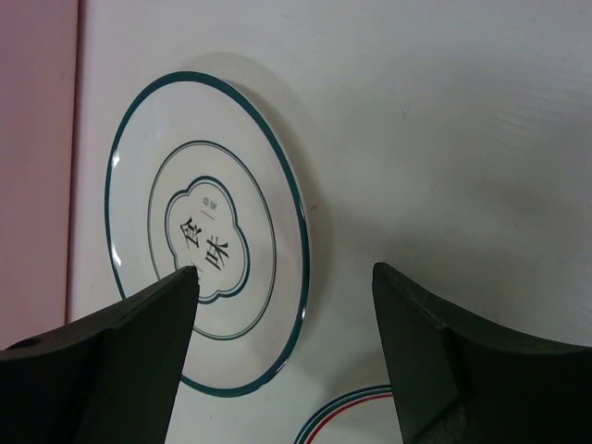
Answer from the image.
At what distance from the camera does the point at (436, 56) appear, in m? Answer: 0.13 m.
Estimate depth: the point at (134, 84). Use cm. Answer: 25 cm.
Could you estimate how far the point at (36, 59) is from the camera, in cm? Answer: 26 cm.
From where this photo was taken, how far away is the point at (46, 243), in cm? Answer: 31 cm.
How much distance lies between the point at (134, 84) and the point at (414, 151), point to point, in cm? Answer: 20 cm.
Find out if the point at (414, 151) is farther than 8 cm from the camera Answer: Yes.
